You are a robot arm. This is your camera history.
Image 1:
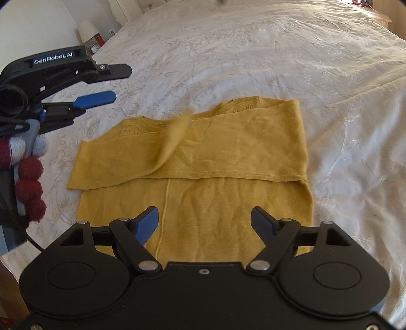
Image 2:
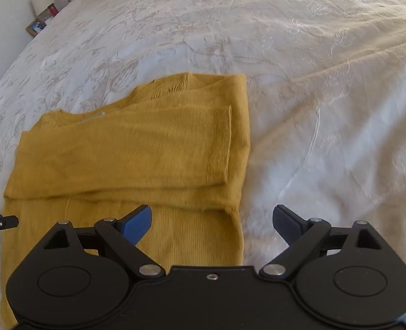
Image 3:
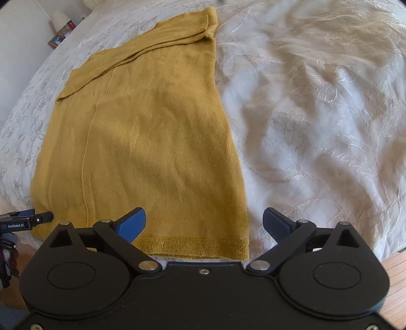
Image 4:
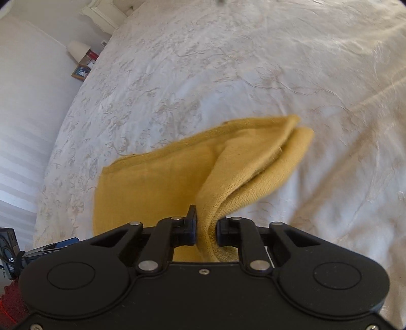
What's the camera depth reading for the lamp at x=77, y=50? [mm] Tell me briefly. Estimated at 1268 mm.
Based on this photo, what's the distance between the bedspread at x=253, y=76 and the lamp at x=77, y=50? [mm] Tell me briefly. They're about 1915 mm apart.
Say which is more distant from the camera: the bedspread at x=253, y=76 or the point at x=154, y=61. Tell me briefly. The point at x=154, y=61, I'd say.
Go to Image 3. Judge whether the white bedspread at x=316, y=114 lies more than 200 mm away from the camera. No
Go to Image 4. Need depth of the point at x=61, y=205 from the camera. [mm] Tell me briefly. The depth is 510 mm.
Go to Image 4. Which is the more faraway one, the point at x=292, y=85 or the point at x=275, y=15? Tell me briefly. My answer is the point at x=275, y=15.
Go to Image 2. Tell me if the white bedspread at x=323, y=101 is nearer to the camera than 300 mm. Yes
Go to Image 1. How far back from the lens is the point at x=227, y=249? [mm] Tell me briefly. I'd say 199 mm.
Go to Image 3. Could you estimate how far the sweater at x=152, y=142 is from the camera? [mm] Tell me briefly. I'd say 192 mm.
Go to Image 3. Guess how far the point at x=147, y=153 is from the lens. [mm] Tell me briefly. Estimated at 189 mm.
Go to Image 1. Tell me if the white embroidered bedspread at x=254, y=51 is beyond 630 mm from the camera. No
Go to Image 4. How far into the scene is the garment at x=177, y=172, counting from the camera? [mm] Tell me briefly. Close to 268 mm.
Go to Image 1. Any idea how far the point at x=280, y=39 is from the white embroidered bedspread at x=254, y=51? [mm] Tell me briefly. Roughly 112 mm in a straight line.
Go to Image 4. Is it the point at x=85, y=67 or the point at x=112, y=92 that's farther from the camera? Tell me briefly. The point at x=85, y=67, by depth.
